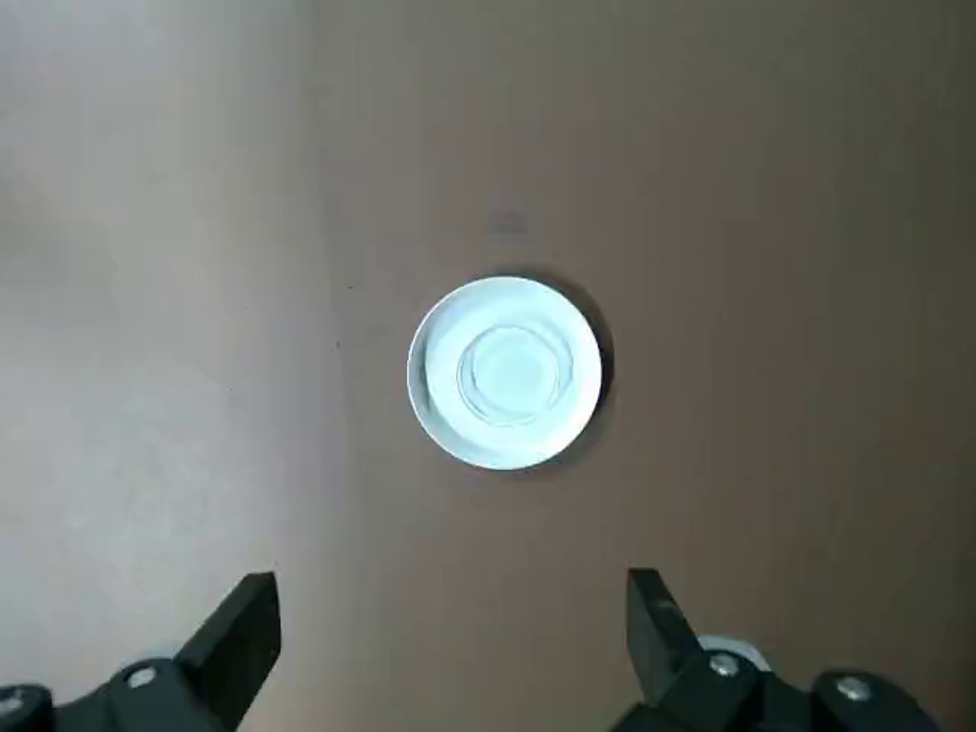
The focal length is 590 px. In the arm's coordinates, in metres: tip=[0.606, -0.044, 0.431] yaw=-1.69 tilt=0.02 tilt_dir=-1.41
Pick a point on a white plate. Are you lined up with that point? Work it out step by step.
White plate: at (504, 362)
Spot straight below the gripper: (476, 376)
Offset right in the picture ≈ 0.026 m
Offset up in the picture ≈ 0.014 m
Picture right, in the arm's axes = (cos(yaw), sin(yaw)) = (cos(-1.69), sin(-1.69)) = (-0.119, -0.993)
Picture up, in the arm's axes = (-sin(yaw), cos(yaw)) = (0.993, -0.119)
Move = offset right · picture right + offset up · picture up = 0.026 · (-0.119, -0.993) + 0.014 · (0.993, -0.119) = (0.011, -0.027) m
New position = tip + move = (0.606, -0.044) + (0.011, -0.027) = (0.617, -0.071) m
Distance to move = √(0.011² + (-0.027)²) = 0.029 m
Lined up (within 0.02 m)? 0.029 ≥ 0.02, so no
